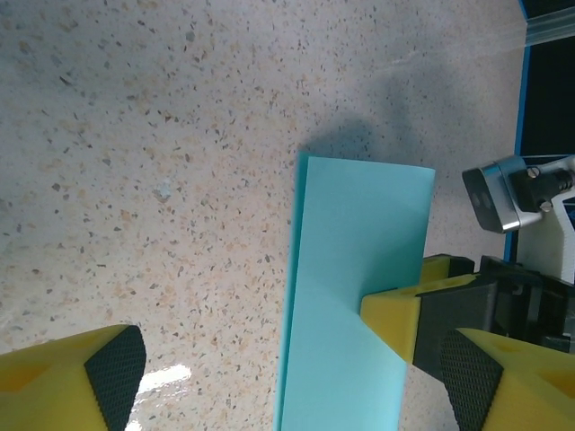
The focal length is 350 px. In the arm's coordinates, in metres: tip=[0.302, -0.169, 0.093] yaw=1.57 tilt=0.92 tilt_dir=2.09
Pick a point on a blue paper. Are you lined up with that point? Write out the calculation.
Blue paper: pixel (360, 211)
Where the gripper would land if lowered straight down: (147, 286)
Gap right in the picture ≈ 0.116 m
Gap up in the picture ≈ 0.029 m
Picture right, in the arm's axes = (cos(yaw), sin(yaw)) = (cos(1.57), sin(1.57)) = (0.001, 1.000)
Picture up, in the arm's axes = (-sin(yaw), cos(yaw)) = (-1.000, 0.001)
Move = gap right × picture right + gap up × picture up = 0.116 × (0.001, 1.000) + 0.029 × (-1.000, 0.001) = (-0.029, 0.116) m
Target = tip + move = (0.302, -0.169) + (-0.029, 0.116) = (0.273, -0.053) m
Length of the move = √((-0.029)² + 0.116²) = 0.120 m
Lined up (within 0.02 m)? 0.120 ≥ 0.02, so no
